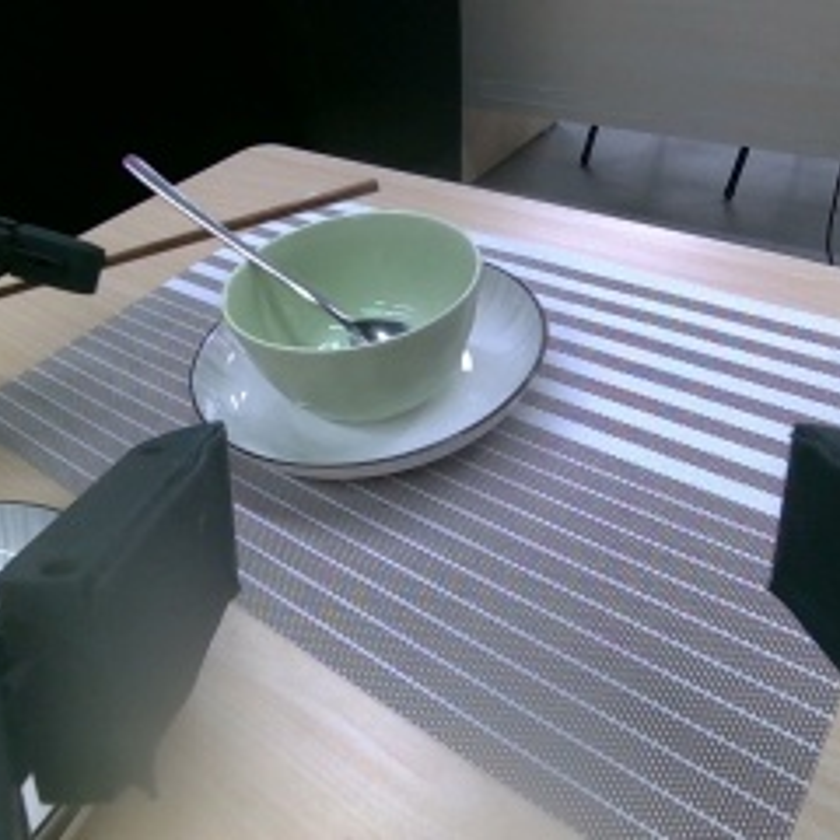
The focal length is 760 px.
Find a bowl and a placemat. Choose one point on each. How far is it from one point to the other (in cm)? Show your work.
Bowl: pixel (393, 260), depth ≈ 40.2 cm
Placemat: pixel (519, 582), depth ≈ 30.2 cm
Difference across the image ≈ 15.9 cm
Depth difference = 40.2 - 30.2 = 10.0 cm
Straight-line distance = sqrt(difference across the image^2 + depth difference^2) = sqrt(15.9^2 + 10.0^2) = 18.8 cm
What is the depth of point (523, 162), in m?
2.107
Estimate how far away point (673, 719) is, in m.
0.254
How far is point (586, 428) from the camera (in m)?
0.363
